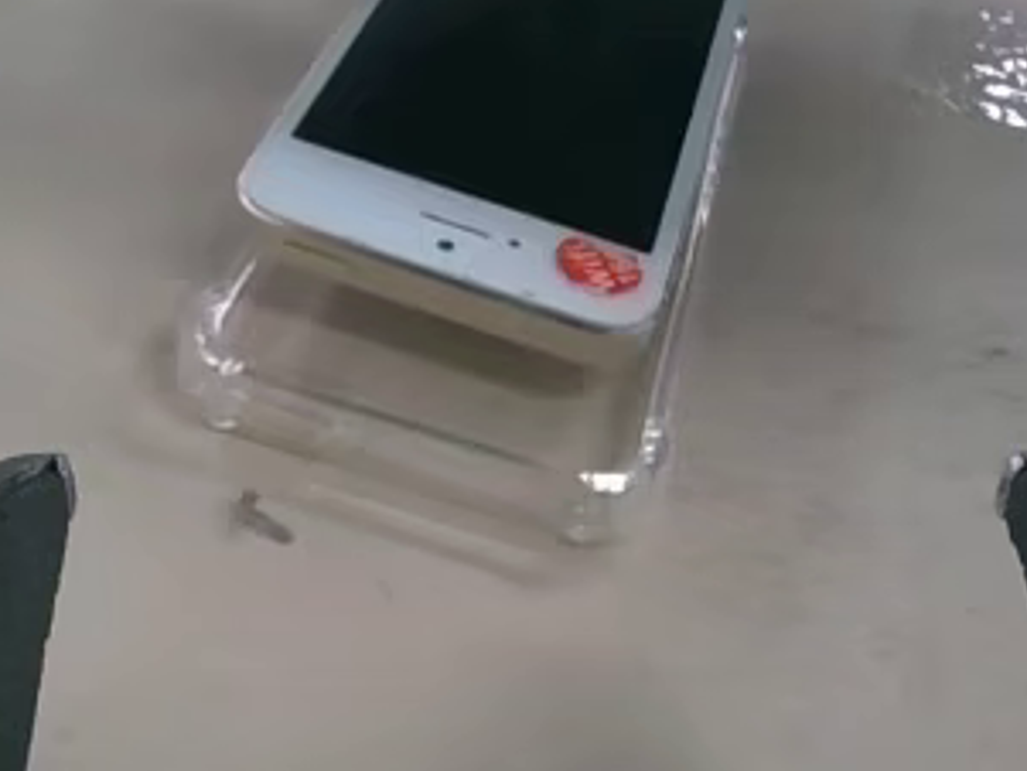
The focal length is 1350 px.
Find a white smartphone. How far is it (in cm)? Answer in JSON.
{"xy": [506, 121], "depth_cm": 18.2}
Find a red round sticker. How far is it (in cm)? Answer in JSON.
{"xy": [598, 271], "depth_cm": 16.7}
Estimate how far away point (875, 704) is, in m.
0.145
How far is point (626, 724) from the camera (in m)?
0.139
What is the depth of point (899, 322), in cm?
19.3
